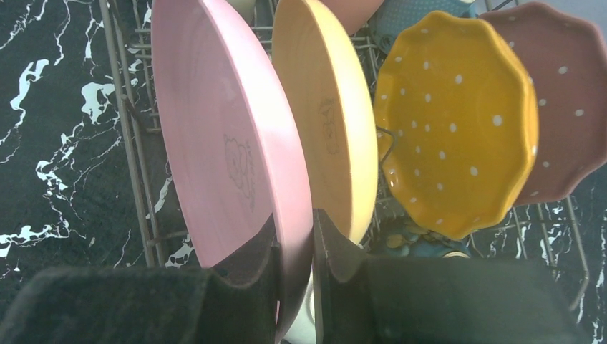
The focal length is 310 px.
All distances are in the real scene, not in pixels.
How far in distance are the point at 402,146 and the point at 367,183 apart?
0.197 meters

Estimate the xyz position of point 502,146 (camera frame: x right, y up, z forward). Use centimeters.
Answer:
(14.0, 2.0, 21.6)

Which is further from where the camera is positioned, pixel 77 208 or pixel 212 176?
pixel 77 208

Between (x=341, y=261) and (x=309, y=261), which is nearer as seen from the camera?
(x=341, y=261)

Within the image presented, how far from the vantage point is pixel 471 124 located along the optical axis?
0.247m

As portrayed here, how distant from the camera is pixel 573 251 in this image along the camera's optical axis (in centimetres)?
47.2

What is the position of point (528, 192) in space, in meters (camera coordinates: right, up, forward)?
(0.222, -0.017, 0.303)

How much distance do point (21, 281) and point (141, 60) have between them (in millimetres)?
221

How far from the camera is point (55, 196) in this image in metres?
0.271

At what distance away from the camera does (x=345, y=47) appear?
0.162m

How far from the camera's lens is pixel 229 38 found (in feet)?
0.323

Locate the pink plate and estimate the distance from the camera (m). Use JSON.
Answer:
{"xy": [222, 143], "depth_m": 0.207}

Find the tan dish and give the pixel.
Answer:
(329, 122)

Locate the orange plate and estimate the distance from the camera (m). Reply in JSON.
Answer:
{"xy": [458, 122], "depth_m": 0.262}

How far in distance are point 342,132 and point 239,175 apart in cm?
8.0

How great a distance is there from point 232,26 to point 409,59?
9.76 inches

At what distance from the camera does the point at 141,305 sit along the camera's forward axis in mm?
31

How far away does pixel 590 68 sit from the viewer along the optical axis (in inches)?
9.48

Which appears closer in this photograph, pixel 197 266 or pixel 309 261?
pixel 309 261

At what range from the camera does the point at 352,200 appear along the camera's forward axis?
0.532 ft

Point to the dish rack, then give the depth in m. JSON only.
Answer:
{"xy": [136, 151], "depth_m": 0.296}
